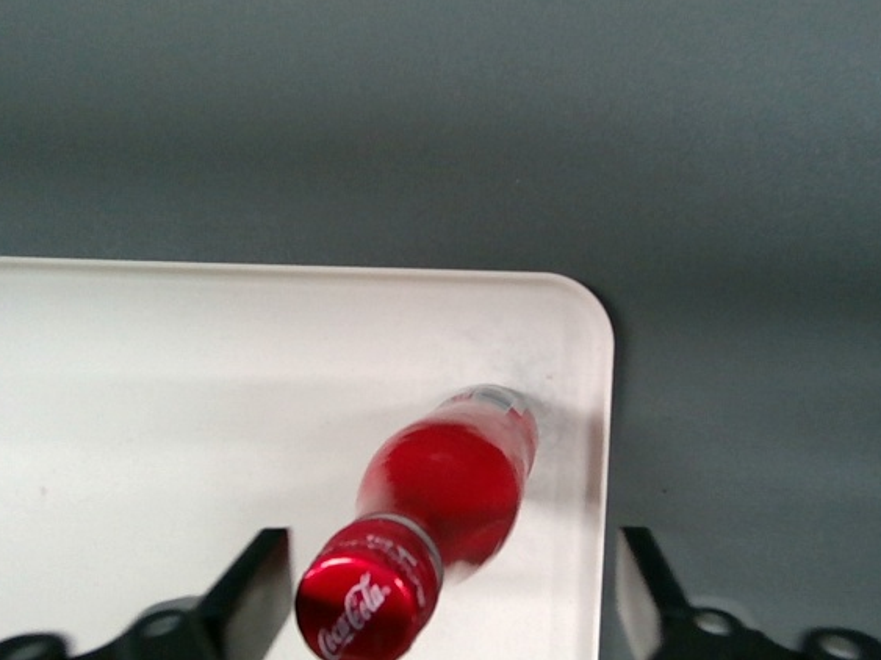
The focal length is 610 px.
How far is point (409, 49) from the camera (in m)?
0.304
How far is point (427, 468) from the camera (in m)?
0.183
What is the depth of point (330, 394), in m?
0.311
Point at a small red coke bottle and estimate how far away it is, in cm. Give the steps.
Pixel: (440, 495)
Edge pixels: (359, 491), (483, 563)
Span in pixels = √((483 - 359)² + (563 - 491)²) = 143 px
Real span ≈ 4.3 cm
Distance = focal length · real span / span in pixels = 610 · 4.3 / 143 = 18.3 cm
